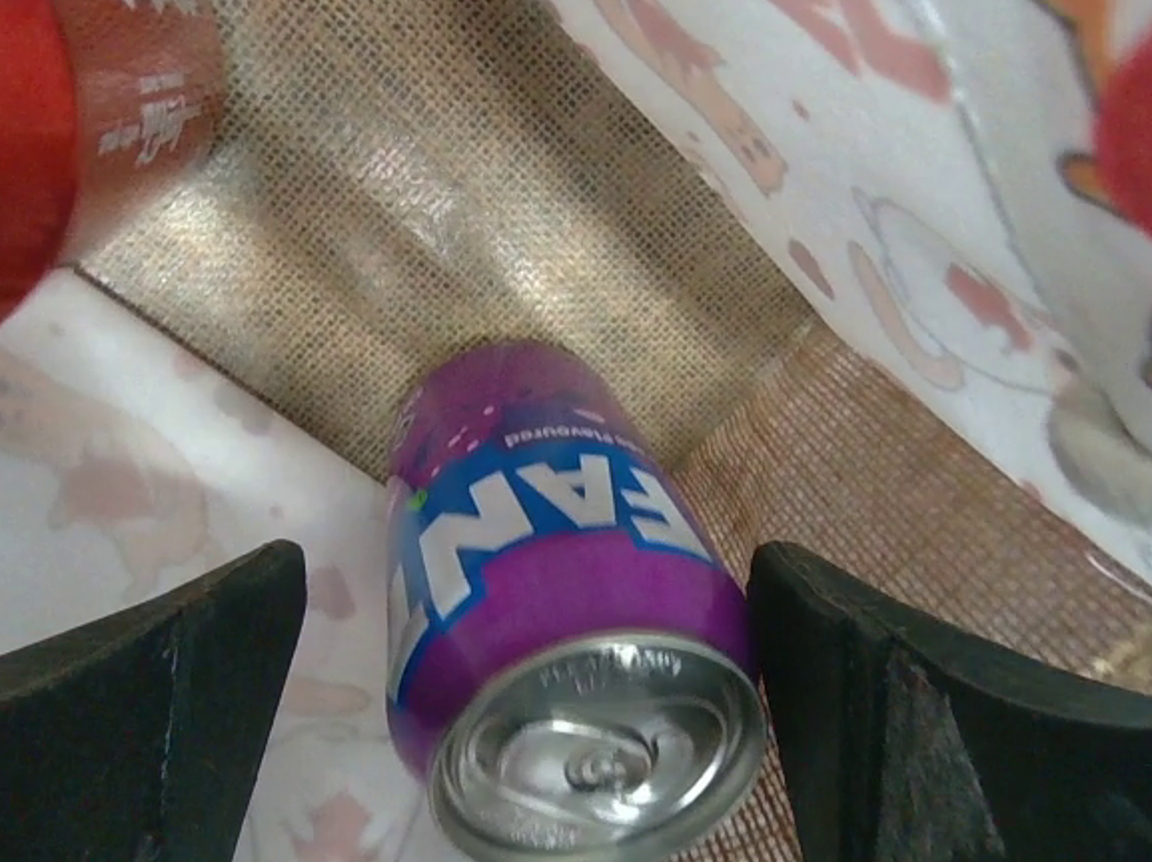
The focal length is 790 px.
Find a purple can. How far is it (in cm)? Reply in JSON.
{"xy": [576, 713], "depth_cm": 11.1}
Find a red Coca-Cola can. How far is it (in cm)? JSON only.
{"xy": [74, 88], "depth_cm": 8.3}
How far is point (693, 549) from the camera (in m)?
0.12
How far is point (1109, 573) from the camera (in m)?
0.11
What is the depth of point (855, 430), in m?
0.17
